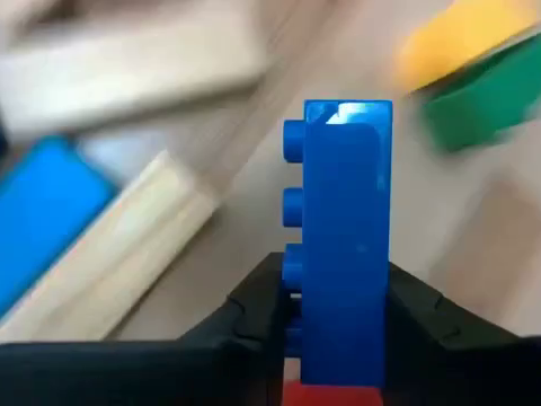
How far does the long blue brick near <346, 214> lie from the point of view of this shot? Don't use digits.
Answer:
eight centimetres
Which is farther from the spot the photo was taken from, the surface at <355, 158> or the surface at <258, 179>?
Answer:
the surface at <258, 179>
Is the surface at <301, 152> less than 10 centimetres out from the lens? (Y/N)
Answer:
Y
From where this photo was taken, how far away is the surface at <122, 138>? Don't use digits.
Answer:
twelve centimetres
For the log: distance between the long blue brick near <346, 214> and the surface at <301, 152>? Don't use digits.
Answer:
two centimetres
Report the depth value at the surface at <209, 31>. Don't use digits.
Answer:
twelve centimetres
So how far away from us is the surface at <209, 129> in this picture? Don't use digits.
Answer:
thirteen centimetres
